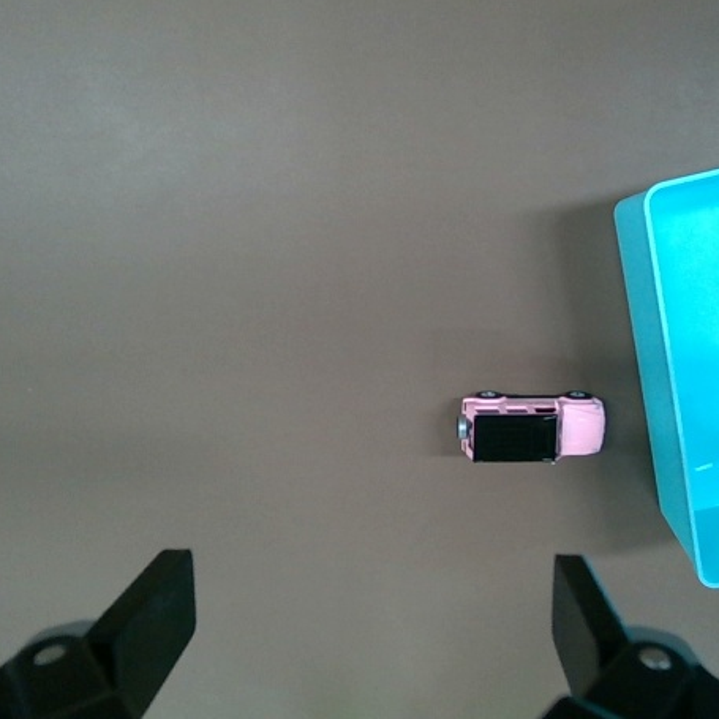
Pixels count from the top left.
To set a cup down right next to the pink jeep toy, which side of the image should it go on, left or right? right
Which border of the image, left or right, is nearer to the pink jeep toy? right
